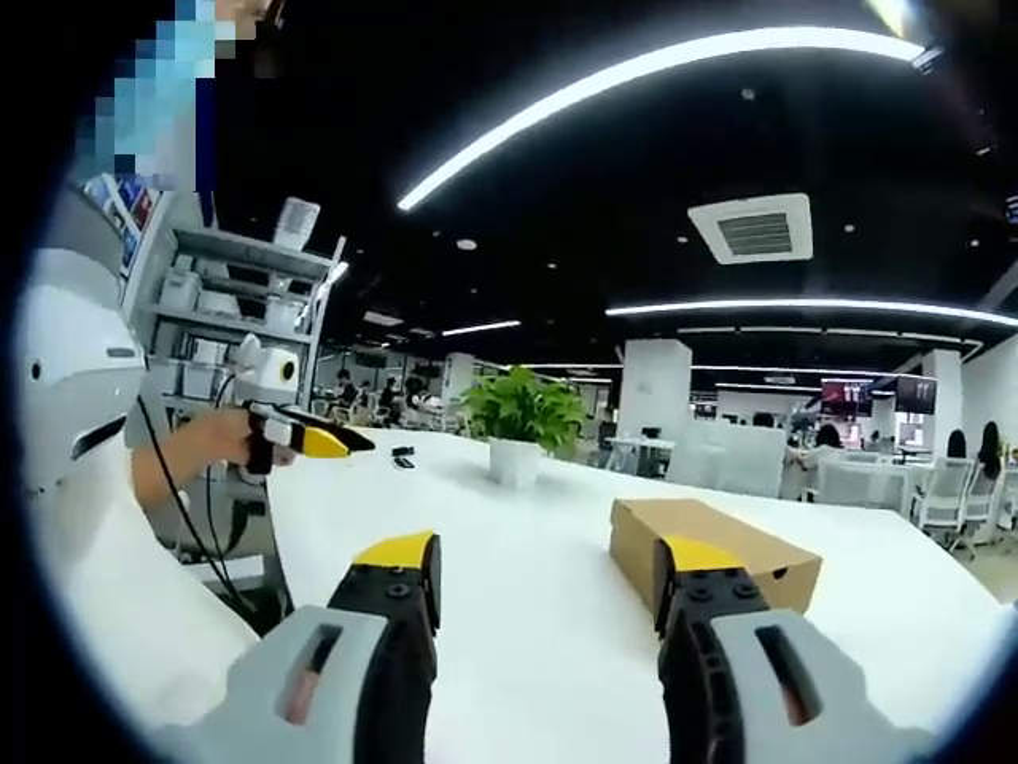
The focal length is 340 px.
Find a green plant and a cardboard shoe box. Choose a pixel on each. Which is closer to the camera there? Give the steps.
Green plant: pixel (514, 406), depth ≈ 86.9 cm
Cardboard shoe box: pixel (783, 569), depth ≈ 21.5 cm
Comparison: 21.5 < 86.9
Closer to the camera: cardboard shoe box
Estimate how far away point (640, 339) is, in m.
5.269
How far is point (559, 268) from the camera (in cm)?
359.7
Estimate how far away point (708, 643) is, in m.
0.050
